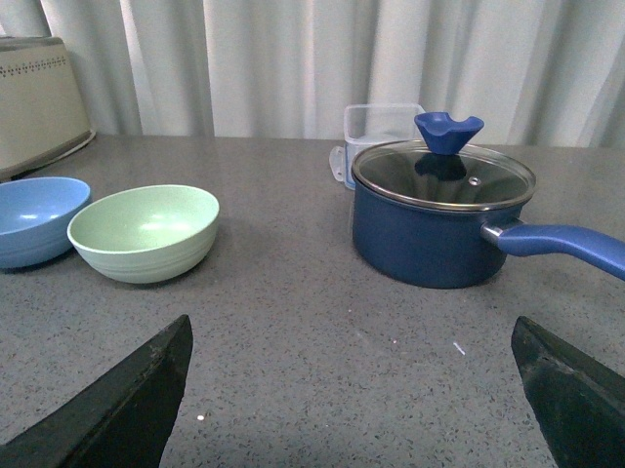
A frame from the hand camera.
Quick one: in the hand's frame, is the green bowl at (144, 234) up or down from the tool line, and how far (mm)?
Go 138 millimeters down.
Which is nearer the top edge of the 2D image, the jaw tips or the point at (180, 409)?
The jaw tips are nearer the top of the 2D image than the point at (180, 409).
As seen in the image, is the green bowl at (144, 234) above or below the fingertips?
In the image, the green bowl at (144, 234) is above the fingertips.
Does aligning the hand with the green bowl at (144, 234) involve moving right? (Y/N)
N.
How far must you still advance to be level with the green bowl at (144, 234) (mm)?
About 292 millimeters along the axis.
